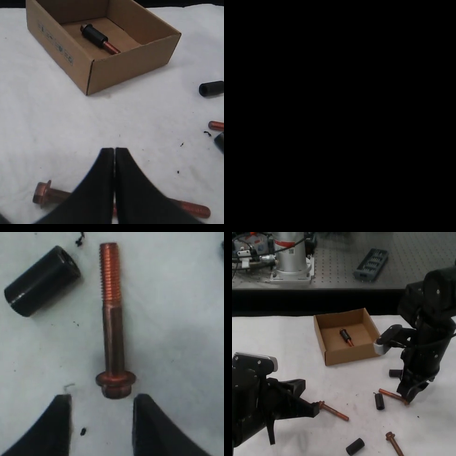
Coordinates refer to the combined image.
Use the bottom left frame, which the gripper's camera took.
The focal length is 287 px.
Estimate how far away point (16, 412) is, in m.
0.191
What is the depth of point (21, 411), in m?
0.189
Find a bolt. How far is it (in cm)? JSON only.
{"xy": [112, 334], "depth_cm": 15.3}
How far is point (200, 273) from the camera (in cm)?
14.6
